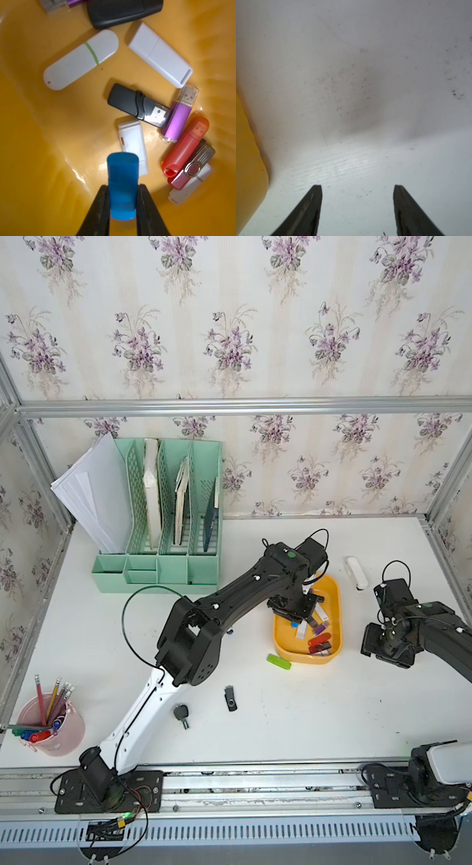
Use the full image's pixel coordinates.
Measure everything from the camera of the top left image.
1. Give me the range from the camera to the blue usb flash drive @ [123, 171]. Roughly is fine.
8 centimeters
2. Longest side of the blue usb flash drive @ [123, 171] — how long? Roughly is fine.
4 centimeters
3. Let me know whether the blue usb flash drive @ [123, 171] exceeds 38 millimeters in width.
no
